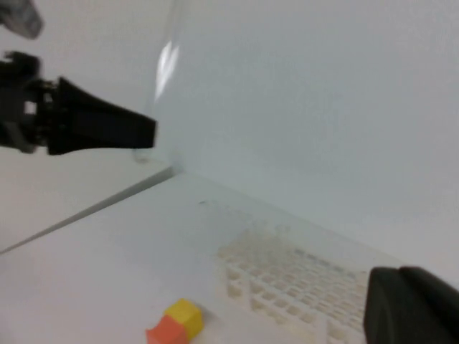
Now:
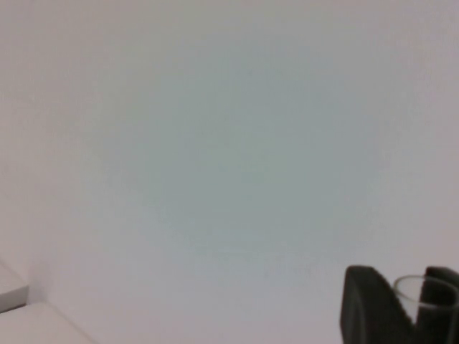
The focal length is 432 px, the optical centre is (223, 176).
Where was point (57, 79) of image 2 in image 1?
[160, 22]
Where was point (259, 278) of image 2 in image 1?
[312, 108]
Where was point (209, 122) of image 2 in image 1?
[257, 20]
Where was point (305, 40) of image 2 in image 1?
out of view
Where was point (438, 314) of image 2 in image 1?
on the gripper
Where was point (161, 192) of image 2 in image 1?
[242, 75]
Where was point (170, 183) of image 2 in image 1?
[246, 67]
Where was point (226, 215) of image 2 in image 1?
[283, 76]
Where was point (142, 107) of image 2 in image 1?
[216, 23]
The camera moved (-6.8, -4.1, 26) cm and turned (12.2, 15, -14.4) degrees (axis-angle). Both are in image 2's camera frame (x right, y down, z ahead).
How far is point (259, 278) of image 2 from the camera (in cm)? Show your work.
In image 1: (312, 108)
Lens distortion: small
Corrected for the turn = (312, 108) rotated by (-12.2, -15, 14.4) degrees = (200, 210)
Shift in y = 210 - 278 = -68 px
Pixels from centre = 210 - 176 = 34 px
Depth = (focal length * move down - pixels from centre * move ahead) / shift = (432 * (-4.1) - 34 * 26) / (-68) = (-1771.2 - 884) / (-68) = -2655.2 / (-68) = 39.0 cm
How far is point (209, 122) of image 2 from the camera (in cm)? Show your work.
In image 1: (257, 20)
Lens distortion: small
Corrected for the turn = (257, 20) rotated by (-12.2, -15, 14.4) degrees = (170, 116)
Shift in x = 170 - 209 = -39 px
Pixels from centre = 170 - 223 = -53 px
Depth = (focal length * move right - pixels from centre * move ahead) / shift = (432 * (-6.8) - (-53) * 26) / (-39) = (-2937.6 - (-1378)) / (-39) = -1559.6 / (-39) = 40.0 cm
